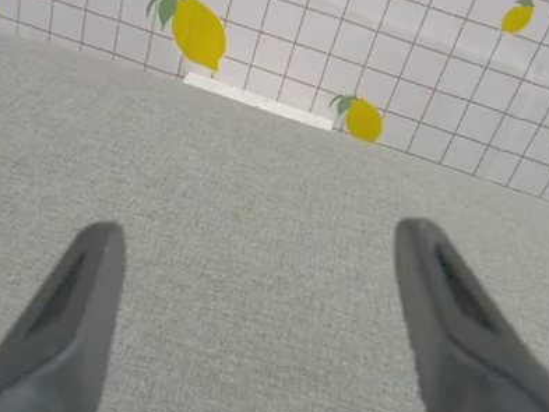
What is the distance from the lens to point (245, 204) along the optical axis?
1.102ft

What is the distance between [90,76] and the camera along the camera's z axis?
0.43 m

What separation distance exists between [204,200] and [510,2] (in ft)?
2.21

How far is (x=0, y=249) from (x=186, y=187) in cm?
9.8

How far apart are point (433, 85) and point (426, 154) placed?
9.9 centimetres

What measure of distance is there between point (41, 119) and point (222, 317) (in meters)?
0.17

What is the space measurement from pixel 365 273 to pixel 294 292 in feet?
0.14

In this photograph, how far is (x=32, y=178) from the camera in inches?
12.28

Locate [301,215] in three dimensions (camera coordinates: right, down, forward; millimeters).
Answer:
(13, 4, 340)

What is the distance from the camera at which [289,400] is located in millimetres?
242

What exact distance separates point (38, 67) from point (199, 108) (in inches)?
4.07

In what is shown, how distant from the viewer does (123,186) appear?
1.065ft

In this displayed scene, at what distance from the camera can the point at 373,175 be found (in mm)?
406

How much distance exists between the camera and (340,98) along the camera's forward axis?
3.169 ft

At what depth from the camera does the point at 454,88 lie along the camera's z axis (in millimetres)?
933

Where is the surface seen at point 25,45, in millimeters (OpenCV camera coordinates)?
(-168, -109, 450)

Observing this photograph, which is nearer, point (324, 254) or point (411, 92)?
point (324, 254)

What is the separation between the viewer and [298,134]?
428 millimetres

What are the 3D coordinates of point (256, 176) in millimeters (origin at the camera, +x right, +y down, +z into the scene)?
(-10, -16, 363)
